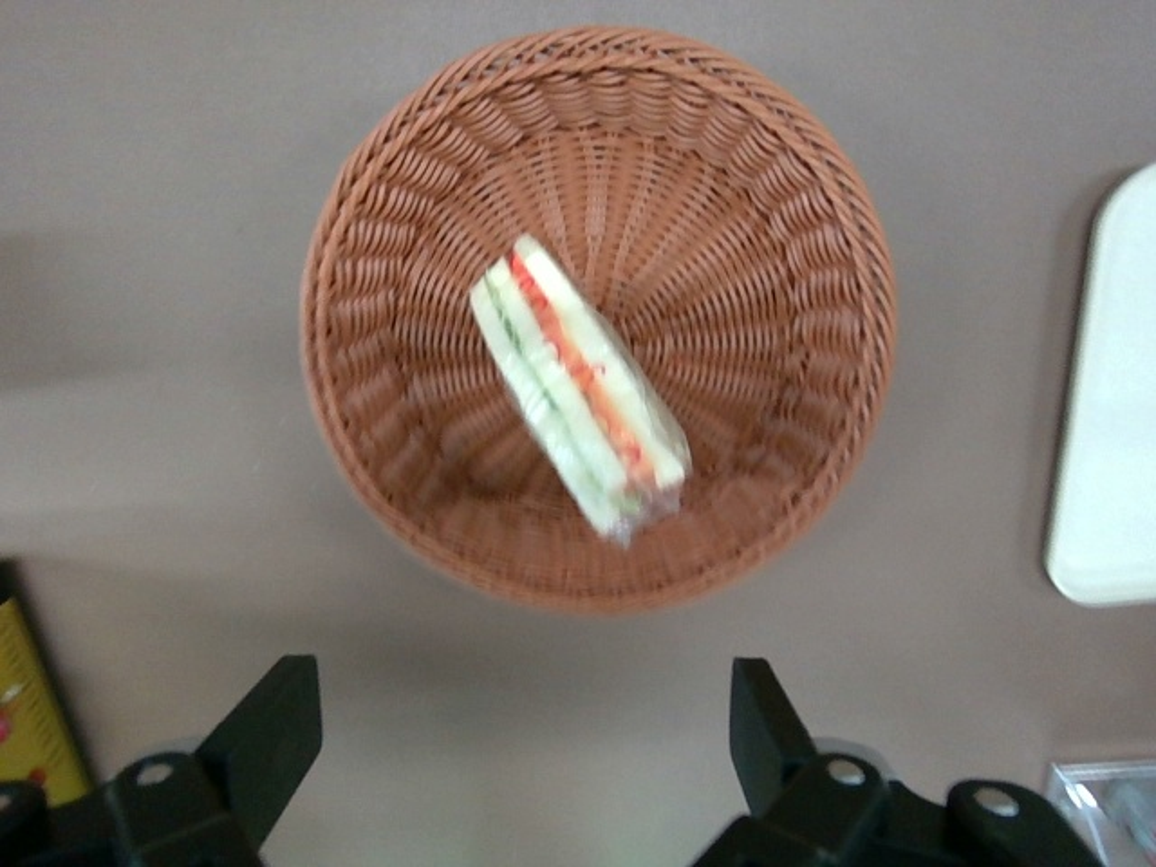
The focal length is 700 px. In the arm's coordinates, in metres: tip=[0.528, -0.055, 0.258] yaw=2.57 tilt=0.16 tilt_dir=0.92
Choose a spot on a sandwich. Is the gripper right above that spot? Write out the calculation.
Sandwich: pixel (578, 389)
Going straight down, the gripper lands at: (556, 455)
Gap right in the image ≈ 0.009 m
Gap up in the image ≈ 0.026 m
Image right, in the arm's axes = (cos(yaw), sin(yaw)) = (cos(2.57), sin(2.57)) = (-0.841, 0.541)
Image up, in the arm's axes = (-sin(yaw), cos(yaw)) = (-0.541, -0.841)
Move = gap right × image right + gap up × image up = 0.009 × (-0.841, 0.541) + 0.026 × (-0.541, -0.841) = (-0.022, -0.017) m
Goal = tip + move = (0.528, -0.055) + (-0.022, -0.017) = (0.506, -0.072) m
Distance to move = √((-0.022)² + (-0.017)²) = 0.028 m
Lined up (within 0.02 m)? 0.028 ≥ 0.02, so no
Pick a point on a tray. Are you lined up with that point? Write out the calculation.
Tray: pixel (1111, 416)
Going straight down, the gripper lands at: (556, 455)
Gap right in the image ≈ 0.324 m
Gap up in the image ≈ -0.015 m (measured parallel to the ground, though from here the point appears above the landing spot)
Image right, in the arm's axes = (cos(yaw), sin(yaw)) = (cos(2.57), sin(2.57)) = (-0.841, 0.541)
Image up, in the arm's axes = (-sin(yaw), cos(yaw)) = (-0.541, -0.841)
Move = gap right × image right + gap up × image up = 0.324 × (-0.841, 0.541) + (-0.015) × (-0.541, -0.841) = (-0.264, 0.188) m
Goal = tip + move = (0.528, -0.055) + (-0.264, 0.188) = (0.264, 0.133) m
Distance to move = √((-0.264)² + 0.188²) = 0.324 m
Lined up (within 0.02 m)? 0.324 ≥ 0.02, so no
